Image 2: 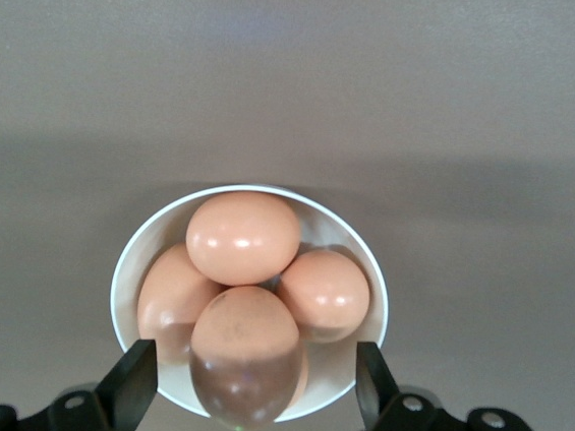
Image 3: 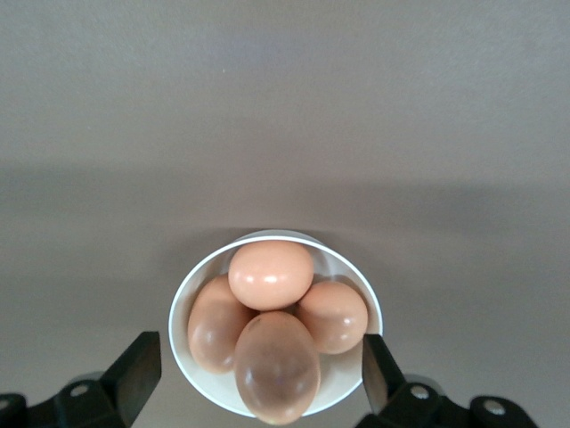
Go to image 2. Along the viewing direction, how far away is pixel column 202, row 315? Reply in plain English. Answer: Maybe 16.0 centimetres.
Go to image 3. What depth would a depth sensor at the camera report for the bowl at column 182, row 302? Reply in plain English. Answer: About 19.6 centimetres from the camera.
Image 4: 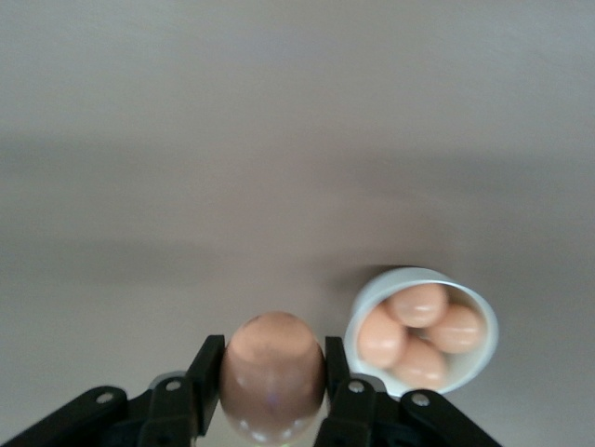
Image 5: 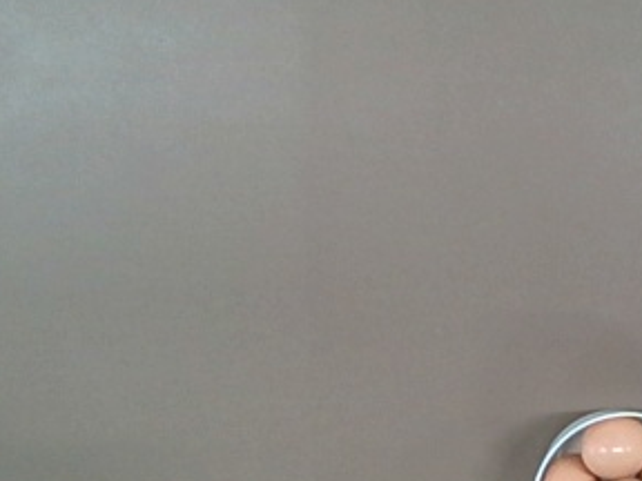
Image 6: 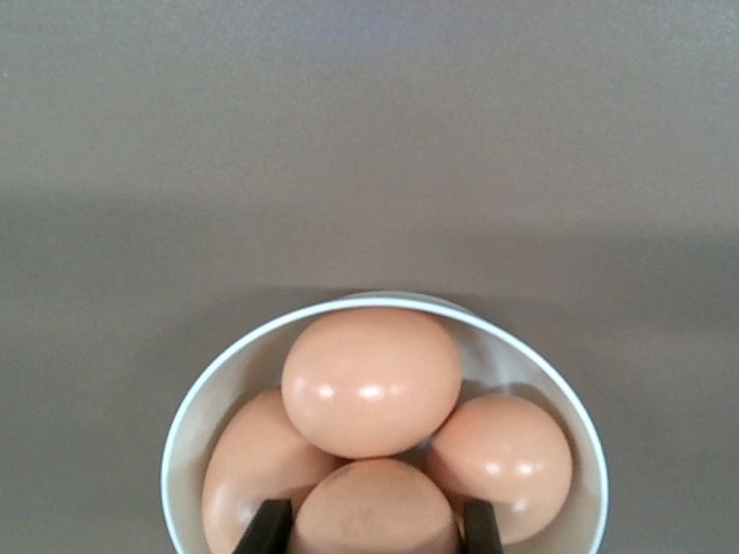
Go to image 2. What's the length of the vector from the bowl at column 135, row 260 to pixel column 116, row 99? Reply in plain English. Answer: Somewhere around 7.6 centimetres.
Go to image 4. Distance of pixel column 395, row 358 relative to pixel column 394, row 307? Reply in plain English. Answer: About 4.4 centimetres.
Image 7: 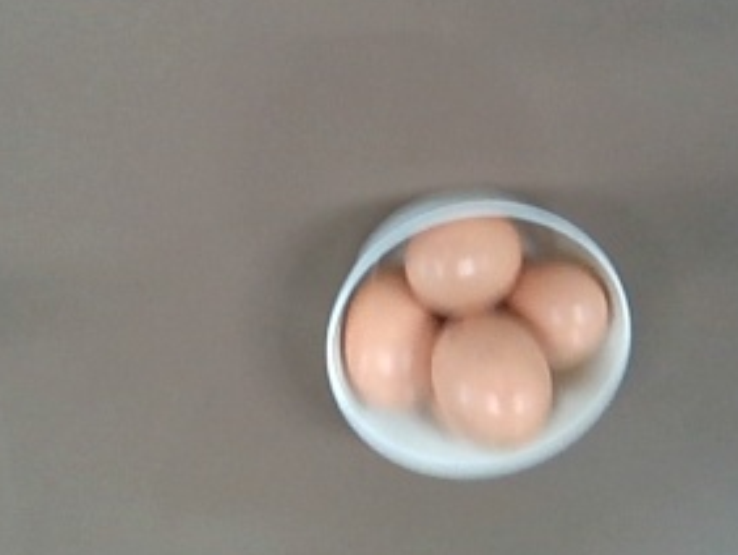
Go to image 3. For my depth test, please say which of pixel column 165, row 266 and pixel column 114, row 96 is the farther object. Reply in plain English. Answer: Pixel column 165, row 266 is further.
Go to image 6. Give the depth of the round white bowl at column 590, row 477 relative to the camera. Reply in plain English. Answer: Roughly 16.4 centimetres from the viewpoint.
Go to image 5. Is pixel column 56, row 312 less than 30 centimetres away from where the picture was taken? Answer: nope
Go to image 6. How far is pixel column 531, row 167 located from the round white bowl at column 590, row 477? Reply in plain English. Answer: My estimate is 9.0 centimetres.
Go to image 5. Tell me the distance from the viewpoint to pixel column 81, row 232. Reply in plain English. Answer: Looks like 59.2 centimetres.
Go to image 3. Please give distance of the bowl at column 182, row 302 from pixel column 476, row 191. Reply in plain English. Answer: Close to 19.1 centimetres.
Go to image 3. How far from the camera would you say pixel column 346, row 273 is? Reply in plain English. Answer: Depth: 21.3 centimetres.
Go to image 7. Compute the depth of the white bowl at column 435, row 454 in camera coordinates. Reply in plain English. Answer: Close to 41.5 centimetres.
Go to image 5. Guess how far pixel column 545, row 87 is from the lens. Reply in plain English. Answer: Somewhere near 53.7 centimetres.
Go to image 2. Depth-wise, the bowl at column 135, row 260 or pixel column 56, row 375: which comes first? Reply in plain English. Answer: Should be the bowl at column 135, row 260.
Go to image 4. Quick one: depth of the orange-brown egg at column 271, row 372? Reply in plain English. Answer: Close to 14.0 centimetres.
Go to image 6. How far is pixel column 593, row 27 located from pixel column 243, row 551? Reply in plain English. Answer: It comes to 15.8 centimetres.
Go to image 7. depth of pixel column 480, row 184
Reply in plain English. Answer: The depth is 40.8 centimetres.
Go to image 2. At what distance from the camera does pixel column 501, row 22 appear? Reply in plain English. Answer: 17.1 centimetres from the camera.
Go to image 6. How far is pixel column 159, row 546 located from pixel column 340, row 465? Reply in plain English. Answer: About 10.1 centimetres apart.
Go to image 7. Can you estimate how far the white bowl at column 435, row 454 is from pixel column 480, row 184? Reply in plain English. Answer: It's about 11.1 centimetres.
